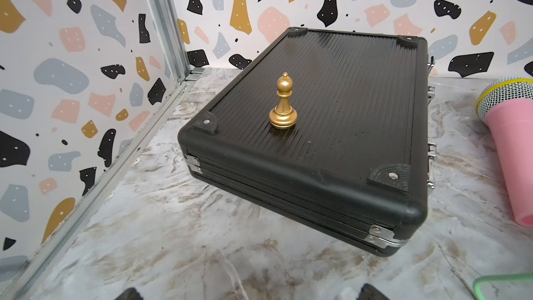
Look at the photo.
Is the black case's width under 10 cm? Reply YES or NO.
NO
Looking at this photo, what's the depth of the black case?
around 19.4 cm
